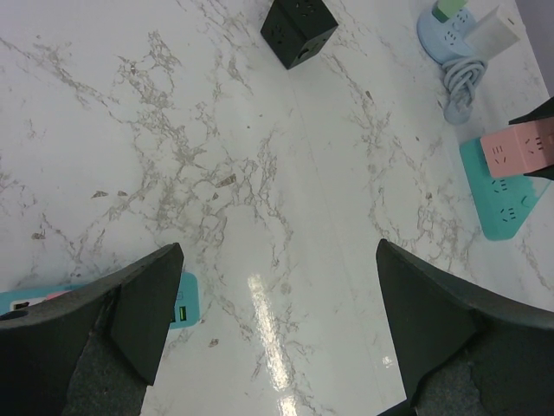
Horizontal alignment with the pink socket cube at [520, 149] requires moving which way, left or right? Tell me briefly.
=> In this image, the pink socket cube at [520, 149] sits on the gripper's right.
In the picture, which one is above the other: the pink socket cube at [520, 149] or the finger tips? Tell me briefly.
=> In the picture, the pink socket cube at [520, 149] is above the finger tips.
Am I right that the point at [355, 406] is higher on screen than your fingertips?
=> No.
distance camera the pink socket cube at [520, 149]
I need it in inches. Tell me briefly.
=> The depth of the pink socket cube at [520, 149] is 15.7 inches.
